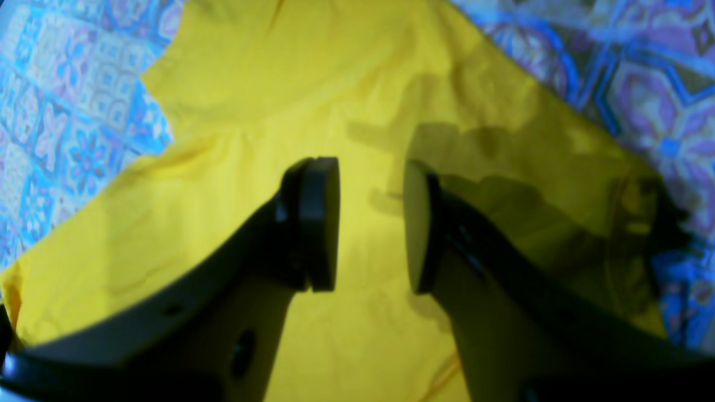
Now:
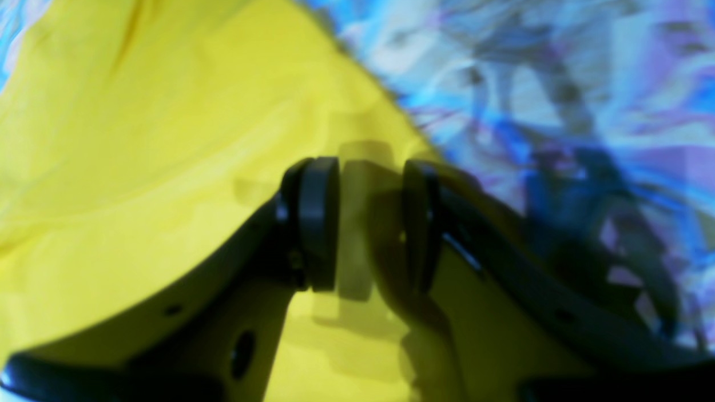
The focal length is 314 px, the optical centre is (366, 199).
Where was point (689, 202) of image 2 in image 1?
[668, 61]
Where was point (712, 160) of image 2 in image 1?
[684, 31]
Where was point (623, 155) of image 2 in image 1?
[621, 36]
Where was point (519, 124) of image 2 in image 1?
[548, 25]
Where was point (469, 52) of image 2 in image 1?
out of view
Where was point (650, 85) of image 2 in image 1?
out of view
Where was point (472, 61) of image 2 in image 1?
out of view
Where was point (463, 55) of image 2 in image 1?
out of view
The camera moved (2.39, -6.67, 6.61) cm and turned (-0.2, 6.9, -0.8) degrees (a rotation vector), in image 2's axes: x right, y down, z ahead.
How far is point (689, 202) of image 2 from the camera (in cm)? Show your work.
Same point in image 1: (668, 61)
Lens distortion: small
Without the rotation = (668, 61) rotated by (0.2, -6.9, 0.8) degrees = (604, 77)
Parallax in y = 77 − 202 = -125 px
Pixels from centre = 77 − 199 = -122 px
Depth = (focal length × move down − pixels from centre × move ahead) ÷ parallax = (314 × (-6.67) − (-122) × 6.61) ÷ (-125) = (-2094.38 − (-806.42)) ÷ (-125) = -1287.96 ÷ (-125) = 10.3 cm
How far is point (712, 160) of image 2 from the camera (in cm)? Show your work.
Same point in image 1: (684, 31)
Lens distortion: too large to triangulate
Estimated depth ≈ 9.9 cm
